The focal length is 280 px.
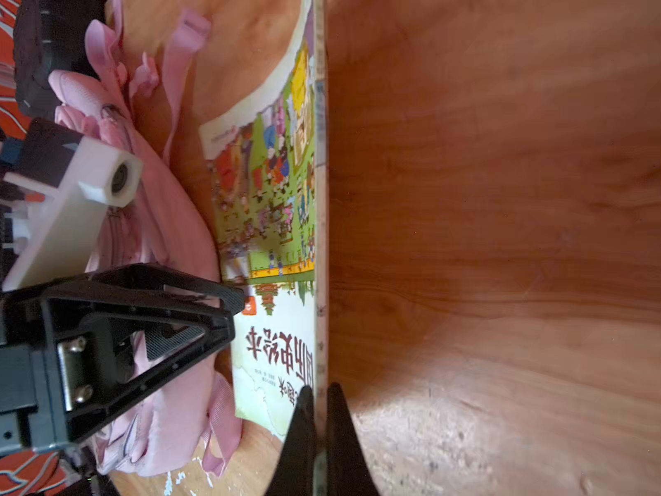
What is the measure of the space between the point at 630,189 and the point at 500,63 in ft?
0.219

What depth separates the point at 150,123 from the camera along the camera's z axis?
30.9 cm

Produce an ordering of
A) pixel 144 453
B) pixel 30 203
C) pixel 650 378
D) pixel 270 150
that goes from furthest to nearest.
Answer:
1. pixel 144 453
2. pixel 270 150
3. pixel 30 203
4. pixel 650 378

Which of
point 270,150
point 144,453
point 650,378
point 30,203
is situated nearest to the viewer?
point 650,378

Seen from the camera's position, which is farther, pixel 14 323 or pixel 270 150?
pixel 270 150

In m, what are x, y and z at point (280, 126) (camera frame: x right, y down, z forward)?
(-0.034, -0.077, 0.186)

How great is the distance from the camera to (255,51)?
20.6 cm

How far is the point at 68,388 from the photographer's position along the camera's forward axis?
0.389 ft

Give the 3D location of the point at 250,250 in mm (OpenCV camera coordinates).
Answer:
(-62, 2, 213)

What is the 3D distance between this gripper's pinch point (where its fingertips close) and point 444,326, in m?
0.077

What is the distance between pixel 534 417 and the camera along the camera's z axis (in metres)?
0.124

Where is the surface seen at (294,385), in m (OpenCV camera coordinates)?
(-0.023, 0.079, 0.173)

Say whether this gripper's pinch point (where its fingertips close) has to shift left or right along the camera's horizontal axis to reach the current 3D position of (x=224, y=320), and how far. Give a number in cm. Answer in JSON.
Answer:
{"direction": "left", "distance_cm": 5.3}

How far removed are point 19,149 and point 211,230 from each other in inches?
5.13

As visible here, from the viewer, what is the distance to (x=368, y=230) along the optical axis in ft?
0.533

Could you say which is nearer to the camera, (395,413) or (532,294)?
(532,294)

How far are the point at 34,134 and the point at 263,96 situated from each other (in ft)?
0.431

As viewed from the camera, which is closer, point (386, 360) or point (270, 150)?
point (386, 360)

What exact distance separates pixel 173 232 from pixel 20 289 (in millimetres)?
109

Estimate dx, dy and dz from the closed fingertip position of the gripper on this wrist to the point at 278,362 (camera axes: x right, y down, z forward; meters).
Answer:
(-0.030, 0.023, 0.091)

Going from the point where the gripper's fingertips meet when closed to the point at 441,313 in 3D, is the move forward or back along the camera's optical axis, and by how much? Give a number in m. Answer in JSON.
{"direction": "forward", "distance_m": 0.047}

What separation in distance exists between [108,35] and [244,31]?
277 millimetres

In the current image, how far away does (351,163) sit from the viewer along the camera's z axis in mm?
165

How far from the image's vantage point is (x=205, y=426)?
0.237 m

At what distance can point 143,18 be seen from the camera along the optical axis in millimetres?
312

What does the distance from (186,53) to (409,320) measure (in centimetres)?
29.1

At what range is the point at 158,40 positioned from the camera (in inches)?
11.54
